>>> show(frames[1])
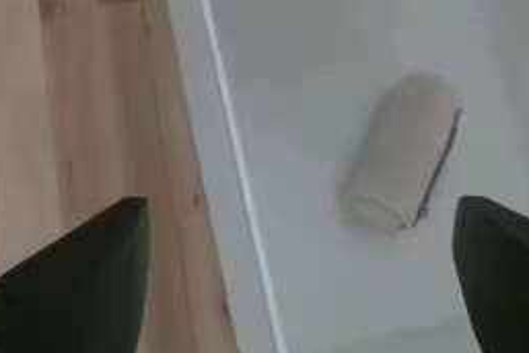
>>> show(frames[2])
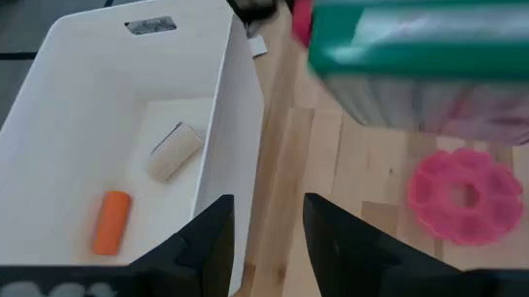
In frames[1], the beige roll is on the right.
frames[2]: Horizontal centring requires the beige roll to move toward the right.
